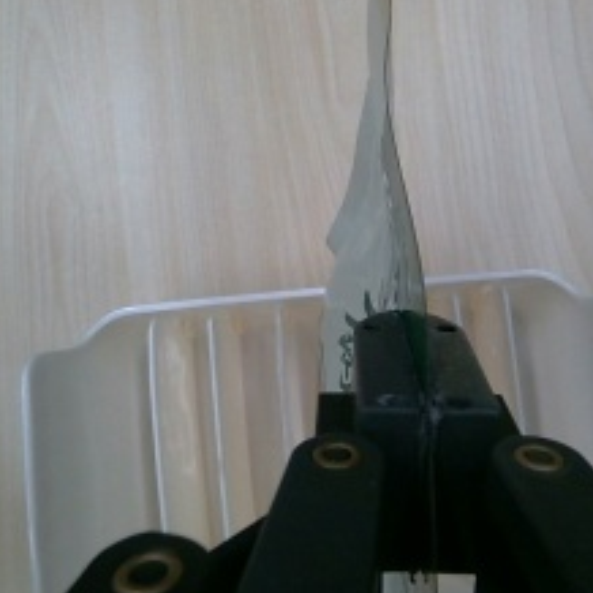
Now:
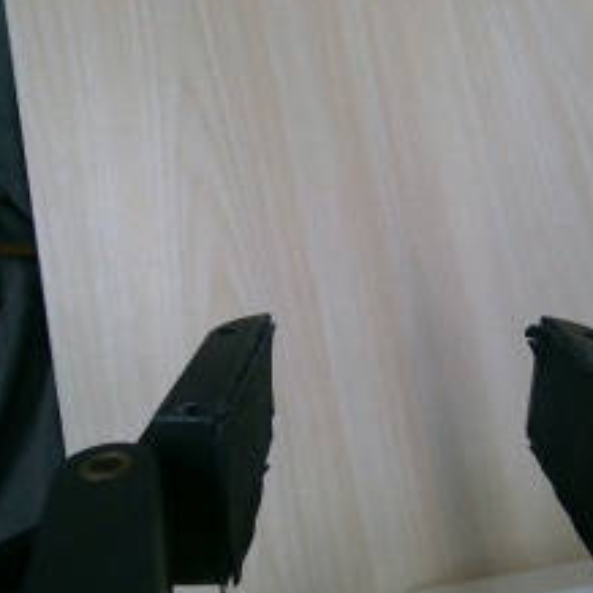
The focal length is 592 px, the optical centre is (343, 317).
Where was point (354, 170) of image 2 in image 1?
[150, 32]
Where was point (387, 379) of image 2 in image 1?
[158, 185]
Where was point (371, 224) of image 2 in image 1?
[158, 73]
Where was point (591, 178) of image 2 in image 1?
[327, 50]
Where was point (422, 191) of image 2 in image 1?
[199, 51]
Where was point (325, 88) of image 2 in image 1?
out of view
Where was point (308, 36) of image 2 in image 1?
out of view
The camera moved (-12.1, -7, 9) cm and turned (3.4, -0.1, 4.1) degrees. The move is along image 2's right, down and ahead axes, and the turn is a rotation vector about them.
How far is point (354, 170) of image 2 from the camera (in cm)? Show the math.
In image 1: (150, 32)
Lens distortion: small
Without the rotation = (150, 32) rotated by (-3.4, 0.1, -4.1) degrees = (138, 88)
Disparity in x = 138 - 354 = -216 px
Pixels from centre = 138 - 343 = -205 px
Depth = (focal length × move right - pixels from centre × move ahead) / disparity = (592 × (-12.1) - (-205) × 9) / (-216) = (-7163.2 - (-1845)) / (-216) = -5318.2 / (-216) = 24.6 cm
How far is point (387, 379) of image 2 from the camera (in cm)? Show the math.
In image 1: (158, 185)
Lens distortion: small
Without the rotation = (158, 185) rotated by (-3.4, 0.1, -4.1) degrees = (153, 235)
Disparity in x = 153 - 387 = -234 px
Pixels from centre = 153 - 343 = -190 px
Depth = (focal length × move right - pixels from centre × move ahead) / disparity = (592 × (-12.1) - (-190) × 9) / (-234) = (-7163.2 - (-1710)) / (-234) = -5453.2 / (-234) = 23.3 cm
